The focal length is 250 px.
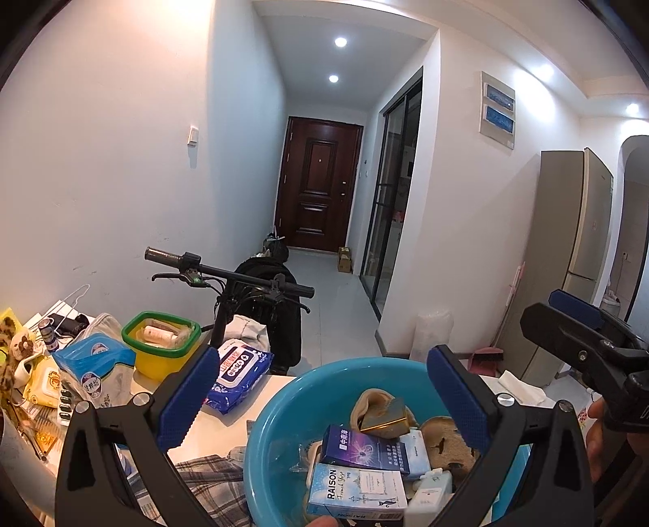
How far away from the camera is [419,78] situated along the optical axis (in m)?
1.455

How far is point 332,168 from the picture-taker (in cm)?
369.6

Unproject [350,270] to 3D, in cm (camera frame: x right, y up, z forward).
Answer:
(37.0, 4.8, 347.1)

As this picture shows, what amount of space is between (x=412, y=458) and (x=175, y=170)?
3.975 feet

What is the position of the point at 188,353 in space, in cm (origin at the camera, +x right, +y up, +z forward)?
(-21.1, -12.3, 33.3)

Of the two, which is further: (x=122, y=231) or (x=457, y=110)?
(x=457, y=110)

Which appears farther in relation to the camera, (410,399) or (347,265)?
(347,265)

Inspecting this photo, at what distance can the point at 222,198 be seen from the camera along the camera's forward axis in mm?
1533

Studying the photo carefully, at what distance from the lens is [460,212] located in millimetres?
1339

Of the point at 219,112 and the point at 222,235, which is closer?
the point at 219,112

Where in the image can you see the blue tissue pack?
(97, 360)

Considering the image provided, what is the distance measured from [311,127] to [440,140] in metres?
2.870

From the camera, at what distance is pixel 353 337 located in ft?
6.376

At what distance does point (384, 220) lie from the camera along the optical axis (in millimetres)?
2489

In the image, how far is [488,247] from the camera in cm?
140.5

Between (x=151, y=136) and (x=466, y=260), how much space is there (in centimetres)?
179.2

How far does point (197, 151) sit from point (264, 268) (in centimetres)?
70.7

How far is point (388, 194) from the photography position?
2.431 metres

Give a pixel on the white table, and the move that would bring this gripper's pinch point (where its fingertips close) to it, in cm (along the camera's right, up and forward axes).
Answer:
[227, 425], offset (-14.4, -19.2, 17.4)
